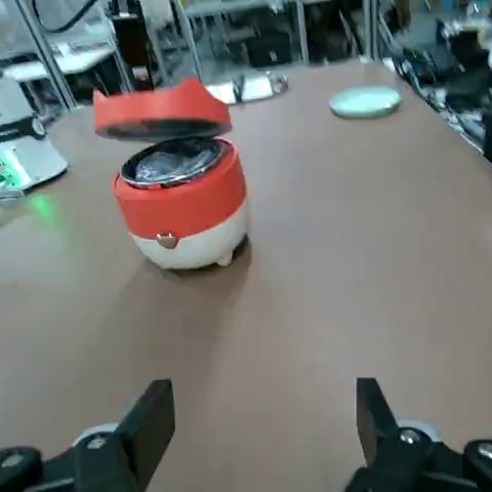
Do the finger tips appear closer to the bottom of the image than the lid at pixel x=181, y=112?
yes

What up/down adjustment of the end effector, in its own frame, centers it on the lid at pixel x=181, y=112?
up: 17.7 cm

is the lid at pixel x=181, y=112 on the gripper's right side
no

